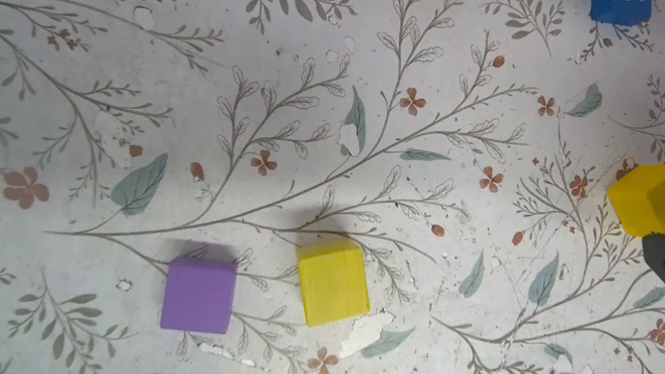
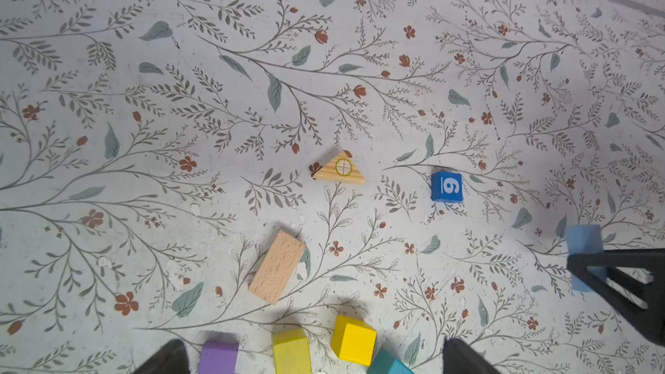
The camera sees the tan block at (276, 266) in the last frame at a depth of 25.5 centimetres.
